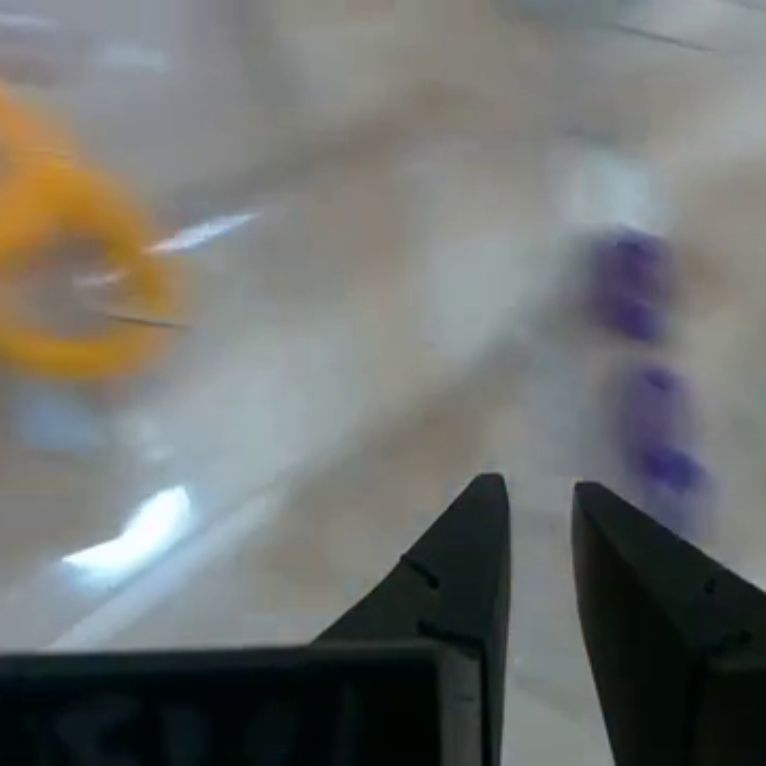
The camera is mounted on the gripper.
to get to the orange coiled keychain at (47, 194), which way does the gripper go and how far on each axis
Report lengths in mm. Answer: 123 millimetres left, 43 millimetres up, 85 millimetres forward
